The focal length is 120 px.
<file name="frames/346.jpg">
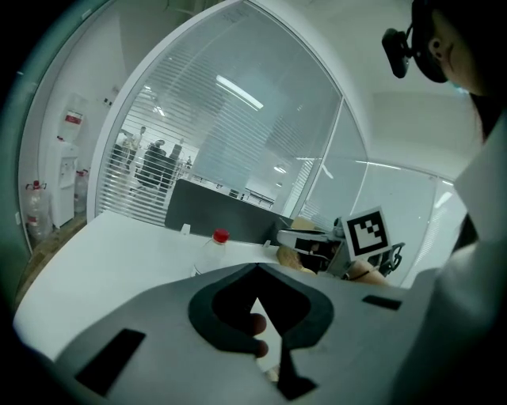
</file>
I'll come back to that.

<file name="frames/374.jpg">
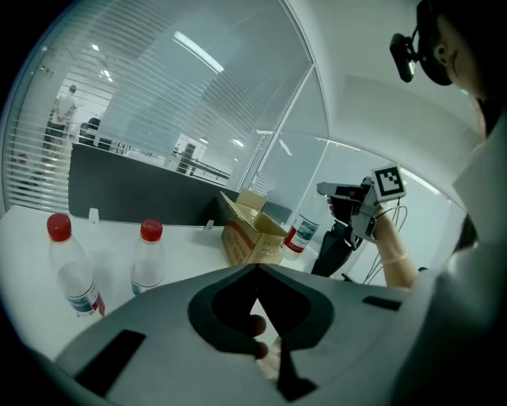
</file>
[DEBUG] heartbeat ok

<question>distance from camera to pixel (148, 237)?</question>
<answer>129 millimetres from the camera.</answer>
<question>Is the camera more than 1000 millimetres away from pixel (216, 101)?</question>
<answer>no</answer>
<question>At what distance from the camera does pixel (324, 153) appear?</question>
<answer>About 1712 millimetres from the camera.</answer>
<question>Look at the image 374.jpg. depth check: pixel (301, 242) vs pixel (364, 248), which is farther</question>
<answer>Pixel (364, 248) is the more distant one.</answer>
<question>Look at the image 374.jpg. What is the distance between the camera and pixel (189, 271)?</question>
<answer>Approximately 338 millimetres.</answer>
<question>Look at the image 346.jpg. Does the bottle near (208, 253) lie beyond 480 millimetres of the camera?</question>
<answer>no</answer>
